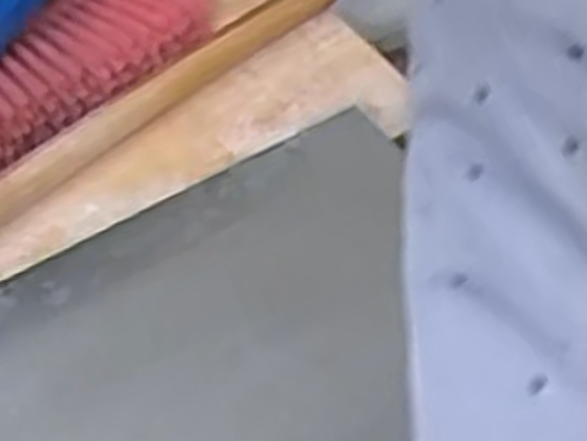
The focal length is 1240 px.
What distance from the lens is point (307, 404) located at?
0.52 metres

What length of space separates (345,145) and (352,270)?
79 mm

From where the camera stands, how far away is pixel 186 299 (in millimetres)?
553

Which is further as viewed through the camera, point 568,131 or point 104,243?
point 104,243

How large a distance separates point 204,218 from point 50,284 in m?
0.08

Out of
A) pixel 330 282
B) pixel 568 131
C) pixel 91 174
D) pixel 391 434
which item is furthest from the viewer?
pixel 91 174

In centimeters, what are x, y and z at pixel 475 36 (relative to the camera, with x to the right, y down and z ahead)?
(5.1, -5.2, 35.8)

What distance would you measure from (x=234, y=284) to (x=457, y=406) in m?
0.19

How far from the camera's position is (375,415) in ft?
1.68

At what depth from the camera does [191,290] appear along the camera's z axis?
55.7 centimetres

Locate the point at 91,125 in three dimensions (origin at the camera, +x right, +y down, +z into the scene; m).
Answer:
(-0.104, -0.049, 0.634)

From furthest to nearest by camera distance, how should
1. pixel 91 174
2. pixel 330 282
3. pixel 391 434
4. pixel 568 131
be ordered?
pixel 91 174, pixel 330 282, pixel 391 434, pixel 568 131

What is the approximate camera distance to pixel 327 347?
1.766ft

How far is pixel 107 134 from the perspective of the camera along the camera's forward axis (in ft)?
2.10

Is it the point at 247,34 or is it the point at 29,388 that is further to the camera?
the point at 247,34

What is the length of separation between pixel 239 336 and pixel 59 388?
0.265ft

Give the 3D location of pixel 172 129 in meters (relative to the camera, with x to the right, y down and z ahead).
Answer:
(-0.065, -0.048, 0.659)

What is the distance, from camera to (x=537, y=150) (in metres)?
0.35

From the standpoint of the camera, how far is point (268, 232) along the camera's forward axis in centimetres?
58.3

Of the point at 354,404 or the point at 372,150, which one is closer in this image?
the point at 354,404

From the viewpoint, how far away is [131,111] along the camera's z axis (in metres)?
0.65

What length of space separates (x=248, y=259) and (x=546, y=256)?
216mm

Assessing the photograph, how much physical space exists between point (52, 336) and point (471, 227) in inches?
8.80
